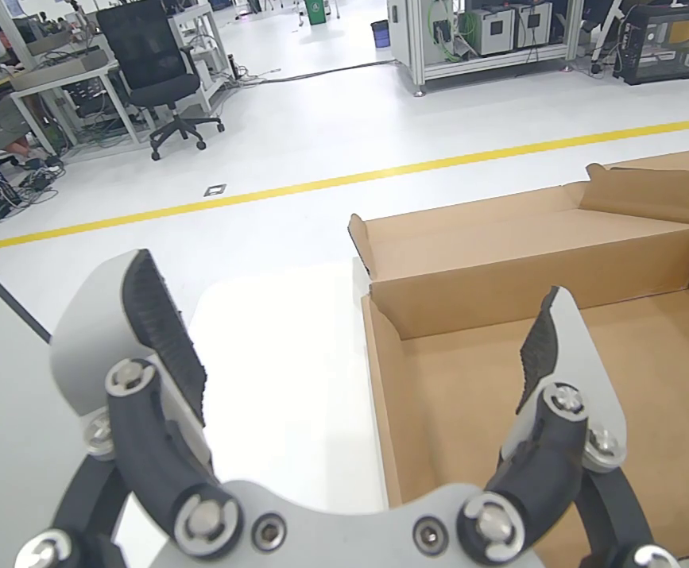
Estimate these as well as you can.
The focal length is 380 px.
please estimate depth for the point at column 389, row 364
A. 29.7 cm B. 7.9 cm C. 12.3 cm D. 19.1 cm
A
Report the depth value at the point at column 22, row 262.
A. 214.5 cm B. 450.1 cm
A
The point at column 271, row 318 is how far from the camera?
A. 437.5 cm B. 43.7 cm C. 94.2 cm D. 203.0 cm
B
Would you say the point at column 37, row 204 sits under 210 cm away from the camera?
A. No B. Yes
A
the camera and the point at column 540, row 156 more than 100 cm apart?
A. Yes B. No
A
